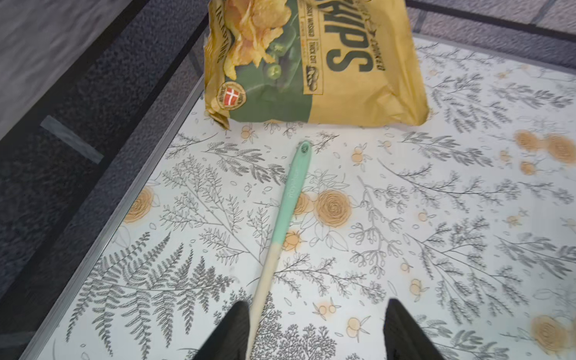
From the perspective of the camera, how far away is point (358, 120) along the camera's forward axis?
0.980 ft

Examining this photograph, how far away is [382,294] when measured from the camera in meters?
0.242

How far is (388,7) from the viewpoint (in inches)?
12.54

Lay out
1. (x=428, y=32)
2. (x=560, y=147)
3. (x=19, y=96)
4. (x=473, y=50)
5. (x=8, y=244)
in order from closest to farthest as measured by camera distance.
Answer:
(x=19, y=96)
(x=8, y=244)
(x=560, y=147)
(x=473, y=50)
(x=428, y=32)

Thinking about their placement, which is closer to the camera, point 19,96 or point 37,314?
point 19,96

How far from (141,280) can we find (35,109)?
0.536ft

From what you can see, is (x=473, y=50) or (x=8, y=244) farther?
(x=473, y=50)

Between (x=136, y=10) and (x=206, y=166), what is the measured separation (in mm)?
172

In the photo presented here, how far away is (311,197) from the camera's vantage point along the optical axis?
0.284 metres

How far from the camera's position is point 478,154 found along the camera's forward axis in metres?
0.287

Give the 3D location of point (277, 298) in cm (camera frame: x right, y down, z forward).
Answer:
(-0.8, 10.2, 25.0)

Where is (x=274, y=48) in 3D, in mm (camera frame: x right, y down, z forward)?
(-12, -122, 254)

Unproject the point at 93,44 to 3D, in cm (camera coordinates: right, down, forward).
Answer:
(-18.3, -12.1, 25.8)

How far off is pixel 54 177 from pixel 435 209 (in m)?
0.377

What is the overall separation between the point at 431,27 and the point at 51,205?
529mm

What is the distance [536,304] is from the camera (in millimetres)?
226

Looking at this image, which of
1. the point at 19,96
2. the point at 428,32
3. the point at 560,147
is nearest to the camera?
the point at 19,96

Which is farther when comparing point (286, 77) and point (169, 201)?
point (169, 201)

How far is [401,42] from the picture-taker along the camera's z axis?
0.308 m

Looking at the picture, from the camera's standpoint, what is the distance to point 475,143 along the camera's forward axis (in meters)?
0.294

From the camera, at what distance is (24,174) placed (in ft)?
0.793

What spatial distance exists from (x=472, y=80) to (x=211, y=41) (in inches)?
13.48

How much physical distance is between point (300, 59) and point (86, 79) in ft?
0.674
